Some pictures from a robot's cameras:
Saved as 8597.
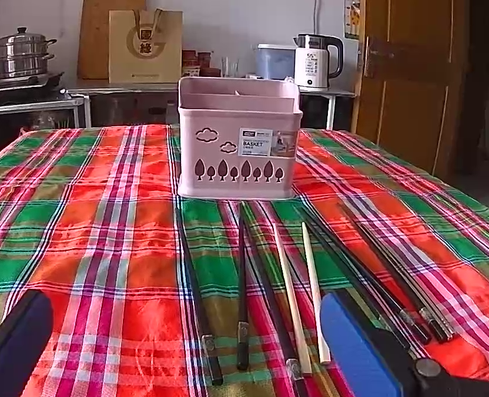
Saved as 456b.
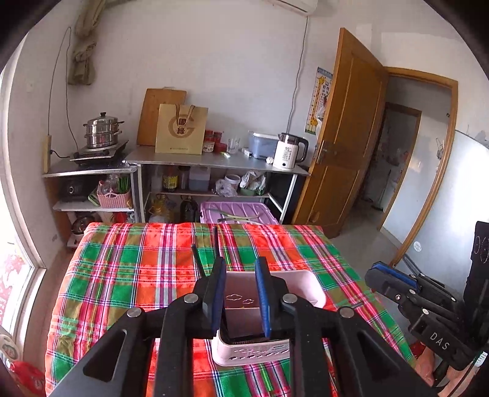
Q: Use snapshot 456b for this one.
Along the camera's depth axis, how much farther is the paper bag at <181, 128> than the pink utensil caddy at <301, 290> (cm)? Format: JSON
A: {"estimate_cm": 77.2}
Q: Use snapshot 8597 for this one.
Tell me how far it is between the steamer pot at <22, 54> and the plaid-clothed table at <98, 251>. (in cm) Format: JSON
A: {"estimate_cm": 133.8}
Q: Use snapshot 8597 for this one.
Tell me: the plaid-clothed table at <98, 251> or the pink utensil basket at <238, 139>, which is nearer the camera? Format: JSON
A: {"estimate": "plaid-clothed table"}
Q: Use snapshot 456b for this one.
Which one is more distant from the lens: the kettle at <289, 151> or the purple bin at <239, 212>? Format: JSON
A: {"estimate": "purple bin"}
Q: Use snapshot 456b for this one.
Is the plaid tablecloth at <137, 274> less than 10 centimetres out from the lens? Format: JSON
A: {"estimate": false}
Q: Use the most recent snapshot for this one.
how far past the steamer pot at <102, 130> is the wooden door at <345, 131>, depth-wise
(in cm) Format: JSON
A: {"estimate_cm": 36.3}
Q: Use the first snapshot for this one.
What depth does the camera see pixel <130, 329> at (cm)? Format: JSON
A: {"estimate_cm": 22.9}
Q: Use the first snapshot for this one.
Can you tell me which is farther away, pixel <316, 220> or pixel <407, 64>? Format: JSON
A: {"estimate": "pixel <407, 64>"}
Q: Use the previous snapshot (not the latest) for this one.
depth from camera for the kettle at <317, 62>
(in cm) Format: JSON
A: {"estimate_cm": 139.1}
